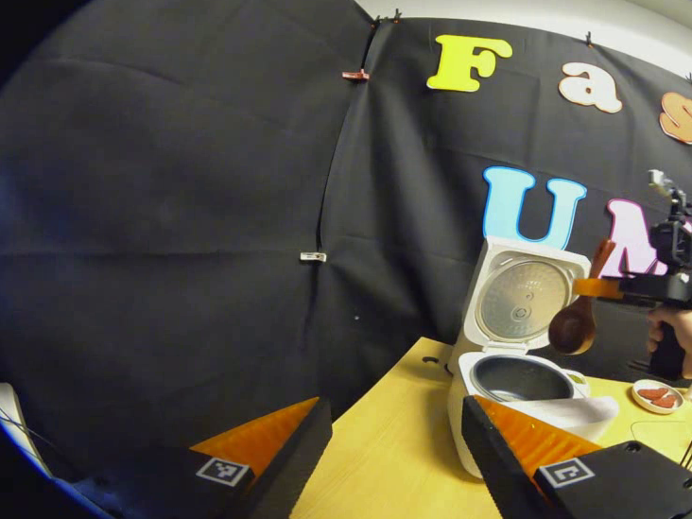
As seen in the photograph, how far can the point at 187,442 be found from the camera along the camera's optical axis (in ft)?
2.10

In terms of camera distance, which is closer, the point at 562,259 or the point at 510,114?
the point at 562,259

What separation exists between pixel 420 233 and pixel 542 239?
1.293ft

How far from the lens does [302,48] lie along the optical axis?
2.328ft

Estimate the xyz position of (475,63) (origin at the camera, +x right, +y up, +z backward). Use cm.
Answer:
(42.5, 80.7, -79.3)

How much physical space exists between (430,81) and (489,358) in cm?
100.8

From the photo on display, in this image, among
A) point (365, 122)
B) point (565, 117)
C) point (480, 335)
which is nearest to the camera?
point (480, 335)

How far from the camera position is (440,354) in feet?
2.78

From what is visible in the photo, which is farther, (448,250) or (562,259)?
(448,250)

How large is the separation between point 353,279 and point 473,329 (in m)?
0.56

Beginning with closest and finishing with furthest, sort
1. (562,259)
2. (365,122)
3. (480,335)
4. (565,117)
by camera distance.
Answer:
(562,259) → (480,335) → (565,117) → (365,122)

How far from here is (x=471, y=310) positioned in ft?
1.75

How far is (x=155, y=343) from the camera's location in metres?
0.58

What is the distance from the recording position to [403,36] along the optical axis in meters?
0.88

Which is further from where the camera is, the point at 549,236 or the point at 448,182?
the point at 448,182

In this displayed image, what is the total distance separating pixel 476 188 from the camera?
0.86 meters

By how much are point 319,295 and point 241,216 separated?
45.1cm

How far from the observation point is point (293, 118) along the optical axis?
0.79 meters

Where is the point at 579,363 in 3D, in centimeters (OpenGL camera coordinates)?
(74.4, -38.9, -70.8)

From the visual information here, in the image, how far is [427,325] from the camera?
1.00 meters

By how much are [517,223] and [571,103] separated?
1.779ft

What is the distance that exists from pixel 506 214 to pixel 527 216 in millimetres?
71

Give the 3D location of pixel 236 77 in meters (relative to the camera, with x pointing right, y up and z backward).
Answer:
(-0.291, 0.501, -0.586)
